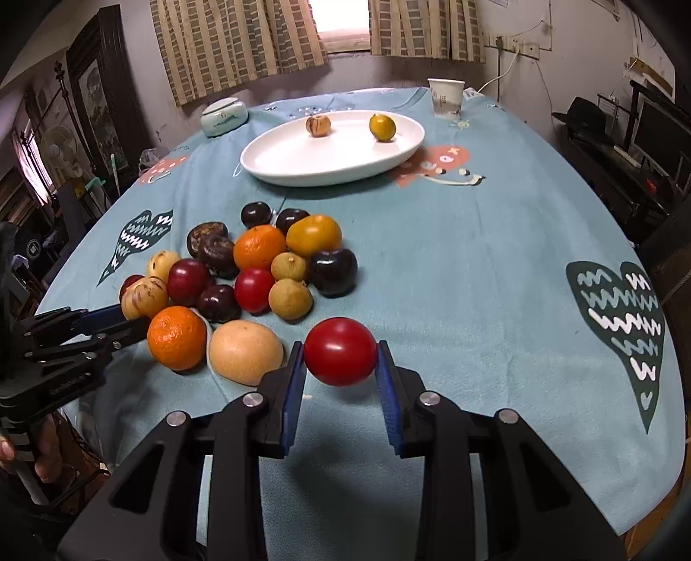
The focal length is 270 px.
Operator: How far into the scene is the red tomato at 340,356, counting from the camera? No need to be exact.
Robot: 4 in
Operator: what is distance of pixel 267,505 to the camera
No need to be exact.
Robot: 4 in
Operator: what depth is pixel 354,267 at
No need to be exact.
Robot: 7 in
